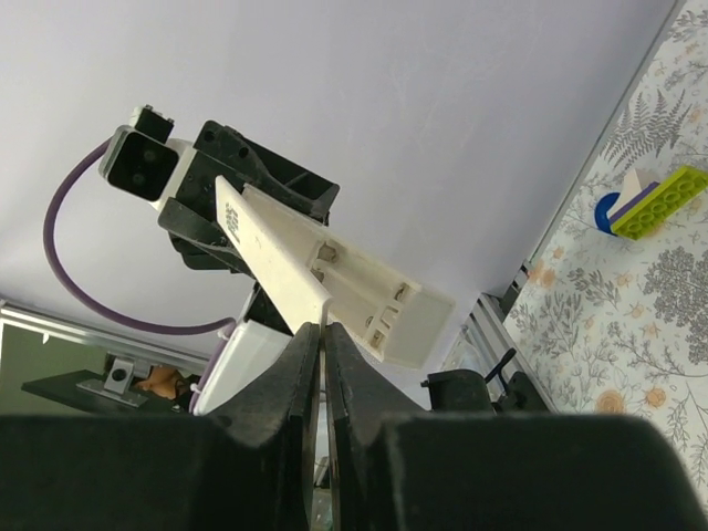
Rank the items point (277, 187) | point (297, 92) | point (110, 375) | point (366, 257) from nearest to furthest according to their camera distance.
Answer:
point (366, 257) < point (277, 187) < point (297, 92) < point (110, 375)

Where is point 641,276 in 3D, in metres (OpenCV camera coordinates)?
(0.305, 0.011, 0.526)

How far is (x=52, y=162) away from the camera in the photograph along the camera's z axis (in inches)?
28.74

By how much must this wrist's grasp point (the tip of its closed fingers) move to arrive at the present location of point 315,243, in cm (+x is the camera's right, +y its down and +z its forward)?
(-0.7, -2.9, 5.5)

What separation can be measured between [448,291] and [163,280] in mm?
505

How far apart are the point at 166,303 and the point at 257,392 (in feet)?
2.707

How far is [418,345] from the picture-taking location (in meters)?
0.167

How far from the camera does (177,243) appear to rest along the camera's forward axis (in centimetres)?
41.1

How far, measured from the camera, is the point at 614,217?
546 millimetres

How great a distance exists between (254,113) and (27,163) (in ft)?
1.239

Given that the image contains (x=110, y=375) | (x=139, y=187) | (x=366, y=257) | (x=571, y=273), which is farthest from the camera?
(x=110, y=375)

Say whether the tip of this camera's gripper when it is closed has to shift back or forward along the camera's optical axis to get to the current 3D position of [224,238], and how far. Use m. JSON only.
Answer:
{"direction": "forward", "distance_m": 0.139}

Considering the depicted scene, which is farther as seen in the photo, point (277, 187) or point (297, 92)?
point (297, 92)

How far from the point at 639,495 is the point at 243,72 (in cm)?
74.6

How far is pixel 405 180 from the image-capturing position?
770mm

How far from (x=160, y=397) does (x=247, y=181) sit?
75.6 centimetres

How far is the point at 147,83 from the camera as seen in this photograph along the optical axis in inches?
27.18

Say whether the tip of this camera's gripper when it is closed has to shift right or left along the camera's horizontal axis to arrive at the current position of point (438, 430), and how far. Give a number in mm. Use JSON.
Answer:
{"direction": "right", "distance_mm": 16}

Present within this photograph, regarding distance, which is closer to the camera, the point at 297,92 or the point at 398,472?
the point at 398,472

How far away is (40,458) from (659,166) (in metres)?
0.645

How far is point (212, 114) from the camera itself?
0.714 metres

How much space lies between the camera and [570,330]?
0.607 m

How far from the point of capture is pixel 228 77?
693mm

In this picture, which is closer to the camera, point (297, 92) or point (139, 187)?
point (139, 187)

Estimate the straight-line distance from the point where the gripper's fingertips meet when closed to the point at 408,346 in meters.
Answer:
0.034

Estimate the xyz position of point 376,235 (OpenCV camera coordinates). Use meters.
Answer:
(0.036, -0.051, 0.807)

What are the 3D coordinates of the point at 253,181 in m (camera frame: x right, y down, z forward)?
(-0.060, -0.050, 0.283)
